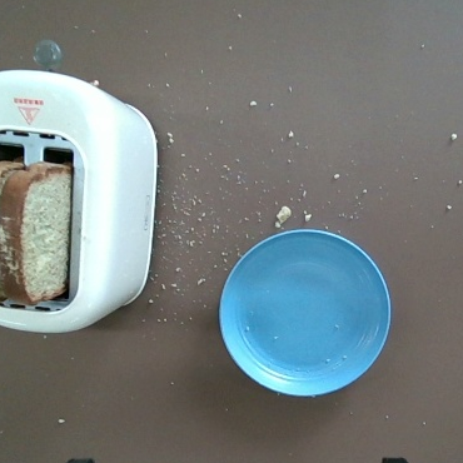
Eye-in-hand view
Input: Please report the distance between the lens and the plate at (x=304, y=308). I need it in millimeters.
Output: 580
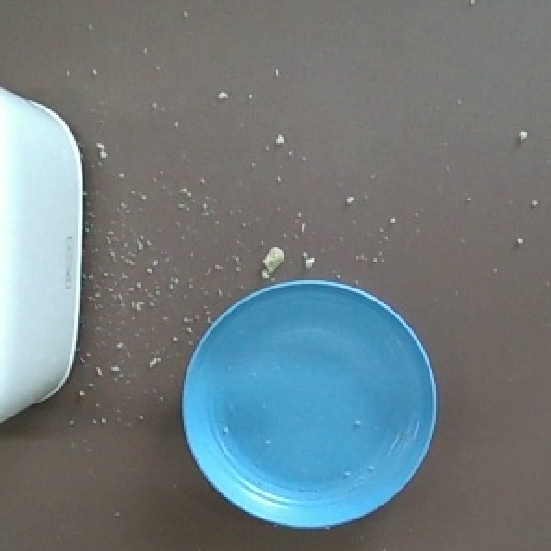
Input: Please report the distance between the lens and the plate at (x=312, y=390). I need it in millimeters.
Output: 578
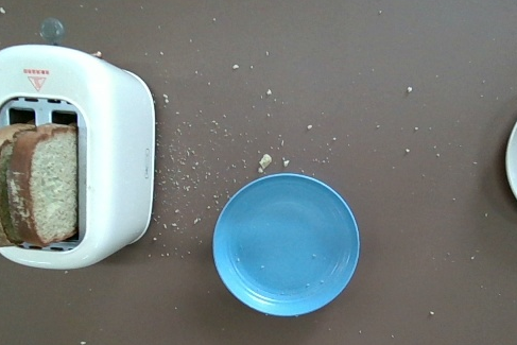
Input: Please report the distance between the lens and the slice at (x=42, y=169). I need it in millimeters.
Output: 350
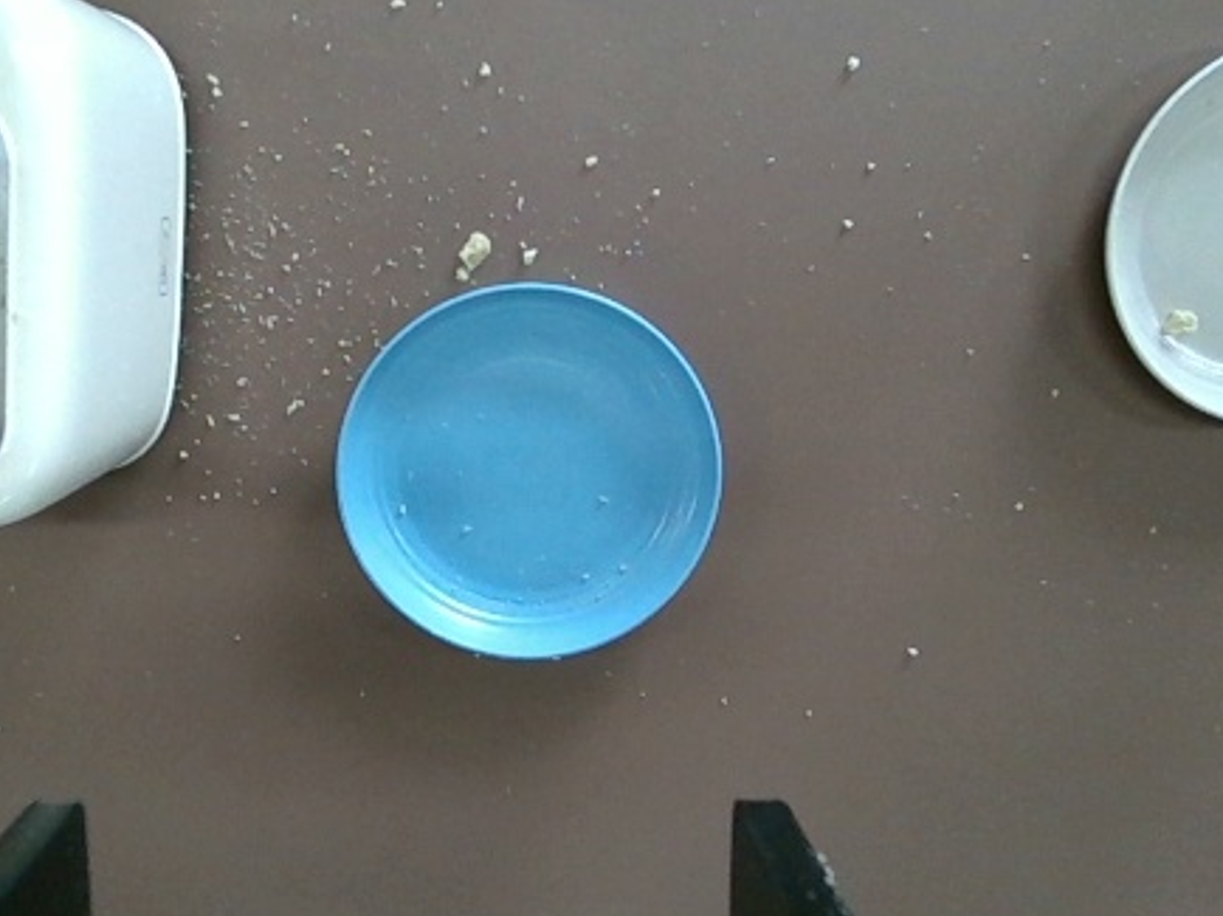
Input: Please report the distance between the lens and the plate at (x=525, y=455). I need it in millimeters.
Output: 579
